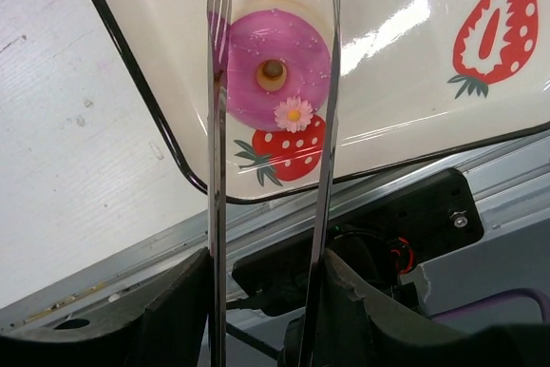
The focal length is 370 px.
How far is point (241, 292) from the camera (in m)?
0.34
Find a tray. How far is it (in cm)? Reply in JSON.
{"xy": [453, 67], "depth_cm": 22.1}
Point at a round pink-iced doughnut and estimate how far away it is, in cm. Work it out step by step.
Location: (277, 35)
Opposite edges: (228, 70), (330, 70)
Size in the image = 330 - 228 = 102 px
Physical size ≈ 5.3 cm
Depth = focal length · physical size / size in the image = 370 · 5.3 / 102 = 19.2 cm
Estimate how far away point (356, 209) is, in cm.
29.0
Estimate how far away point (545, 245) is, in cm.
30.3
